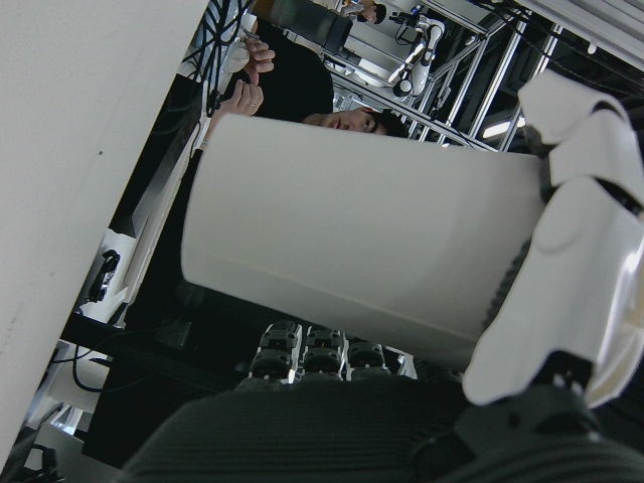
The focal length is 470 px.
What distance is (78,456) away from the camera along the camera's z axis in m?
0.790

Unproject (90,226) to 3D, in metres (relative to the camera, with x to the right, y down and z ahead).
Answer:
(-0.221, -0.017, 0.440)

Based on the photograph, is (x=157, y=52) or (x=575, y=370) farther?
(x=157, y=52)

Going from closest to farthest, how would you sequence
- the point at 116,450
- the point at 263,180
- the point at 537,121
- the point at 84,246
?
the point at 537,121
the point at 263,180
the point at 84,246
the point at 116,450

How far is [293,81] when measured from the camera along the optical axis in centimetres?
133.3

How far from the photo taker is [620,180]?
0.257 feet

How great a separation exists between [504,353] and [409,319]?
0.044 m

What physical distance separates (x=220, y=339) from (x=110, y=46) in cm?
45.6

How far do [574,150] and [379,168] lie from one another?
0.155 feet

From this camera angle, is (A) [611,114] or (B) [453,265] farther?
(B) [453,265]

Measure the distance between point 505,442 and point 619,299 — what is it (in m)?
0.029

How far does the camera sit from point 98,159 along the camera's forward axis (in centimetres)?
39.3

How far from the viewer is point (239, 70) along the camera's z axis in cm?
112.9

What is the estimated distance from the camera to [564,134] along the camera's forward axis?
0.094m

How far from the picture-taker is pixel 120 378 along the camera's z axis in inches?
27.81

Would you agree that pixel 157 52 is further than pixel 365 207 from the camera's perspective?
Yes

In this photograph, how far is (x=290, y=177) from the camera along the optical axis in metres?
0.126

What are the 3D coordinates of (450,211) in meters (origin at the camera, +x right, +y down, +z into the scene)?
(0.031, -0.008, 0.114)

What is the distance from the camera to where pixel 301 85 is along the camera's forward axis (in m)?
1.341

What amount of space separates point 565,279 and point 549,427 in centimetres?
2.3

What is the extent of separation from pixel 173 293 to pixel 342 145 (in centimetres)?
60.3

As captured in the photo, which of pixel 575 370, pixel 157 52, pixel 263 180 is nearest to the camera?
pixel 575 370

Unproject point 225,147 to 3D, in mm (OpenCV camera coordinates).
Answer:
(-28, -28, 134)
